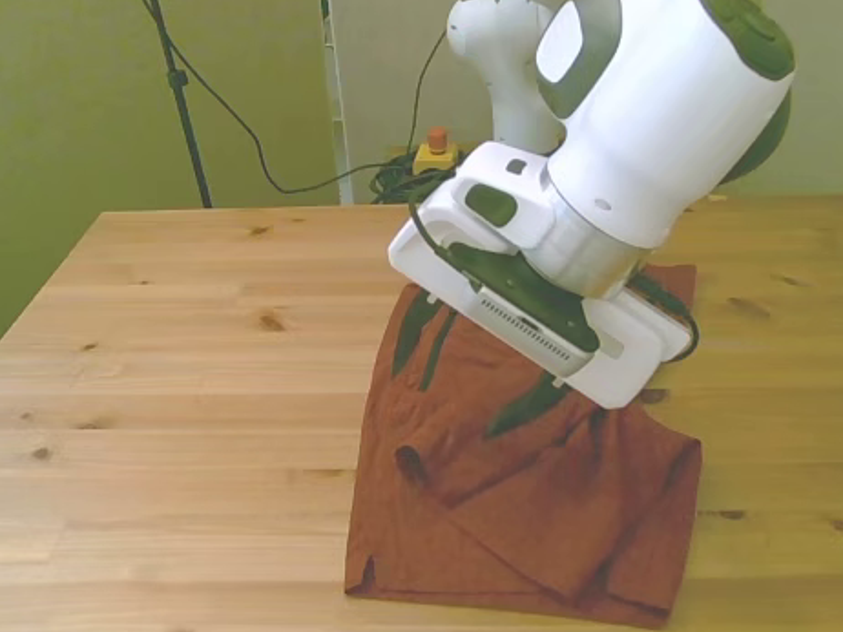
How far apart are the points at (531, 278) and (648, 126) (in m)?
0.125
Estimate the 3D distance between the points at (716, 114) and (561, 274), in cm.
12.7
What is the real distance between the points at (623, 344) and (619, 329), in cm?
1.4
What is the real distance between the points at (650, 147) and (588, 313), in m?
0.131
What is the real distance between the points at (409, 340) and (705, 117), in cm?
26.7
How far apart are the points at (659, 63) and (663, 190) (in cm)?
6.8
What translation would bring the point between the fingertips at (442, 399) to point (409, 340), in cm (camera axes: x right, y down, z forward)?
-2.6, -5.0, -3.2
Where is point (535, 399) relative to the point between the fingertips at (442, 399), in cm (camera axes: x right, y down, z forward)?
6.7, -0.9, -4.5
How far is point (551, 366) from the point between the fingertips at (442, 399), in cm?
11.0
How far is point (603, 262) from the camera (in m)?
0.427
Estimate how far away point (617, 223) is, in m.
0.412
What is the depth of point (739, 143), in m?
0.384
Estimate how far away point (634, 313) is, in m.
0.466
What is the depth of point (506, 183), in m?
0.447
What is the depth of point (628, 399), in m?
0.494
